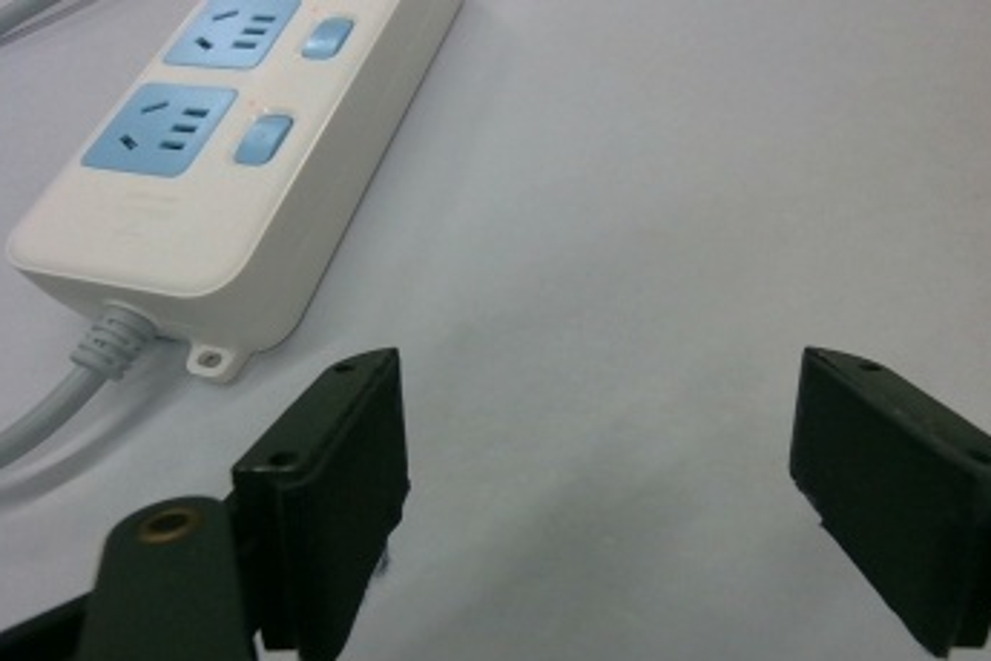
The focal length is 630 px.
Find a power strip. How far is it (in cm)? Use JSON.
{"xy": [182, 228], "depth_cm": 15.2}
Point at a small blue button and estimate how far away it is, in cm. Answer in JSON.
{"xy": [262, 142], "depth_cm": 16.4}
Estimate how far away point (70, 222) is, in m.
0.16
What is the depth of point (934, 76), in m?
0.19
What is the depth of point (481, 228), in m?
0.18
